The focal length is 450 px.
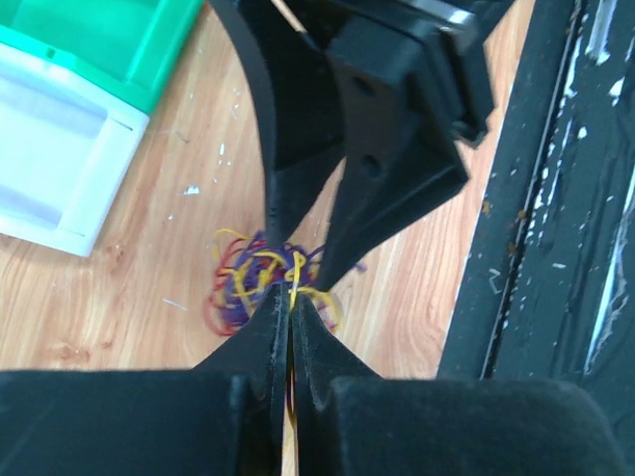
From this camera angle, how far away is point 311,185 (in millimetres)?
210

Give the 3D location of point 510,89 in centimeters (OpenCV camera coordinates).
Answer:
(15.3, -11.8, 36.5)

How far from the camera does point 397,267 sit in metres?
0.353

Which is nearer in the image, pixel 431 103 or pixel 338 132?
pixel 431 103

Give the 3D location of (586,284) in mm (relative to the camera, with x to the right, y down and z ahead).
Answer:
(202, 35, 345)

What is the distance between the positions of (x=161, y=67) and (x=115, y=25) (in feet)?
0.284

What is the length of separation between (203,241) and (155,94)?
0.396 ft

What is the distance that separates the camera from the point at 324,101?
0.184m

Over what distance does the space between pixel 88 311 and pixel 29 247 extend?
7.7cm

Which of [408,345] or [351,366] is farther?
[408,345]

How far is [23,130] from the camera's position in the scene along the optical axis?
1.230ft

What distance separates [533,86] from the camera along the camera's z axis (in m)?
0.366

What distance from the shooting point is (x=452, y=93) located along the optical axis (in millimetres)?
130

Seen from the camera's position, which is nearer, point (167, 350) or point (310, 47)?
point (310, 47)

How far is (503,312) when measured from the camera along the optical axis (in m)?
0.355

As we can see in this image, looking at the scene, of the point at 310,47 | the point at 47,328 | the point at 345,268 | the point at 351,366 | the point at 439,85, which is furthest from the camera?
the point at 47,328

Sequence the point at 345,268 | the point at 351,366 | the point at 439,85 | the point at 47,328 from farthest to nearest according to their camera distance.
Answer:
the point at 47,328 > the point at 345,268 > the point at 439,85 > the point at 351,366

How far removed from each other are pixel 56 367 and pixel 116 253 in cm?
10.7

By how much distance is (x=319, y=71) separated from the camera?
0.563ft

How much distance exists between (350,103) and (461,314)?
27.2 cm

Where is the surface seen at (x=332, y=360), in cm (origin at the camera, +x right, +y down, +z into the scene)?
(0.3, 2.4, 8.8)

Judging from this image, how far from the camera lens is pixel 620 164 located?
1.155ft

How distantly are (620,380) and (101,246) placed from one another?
1.356ft
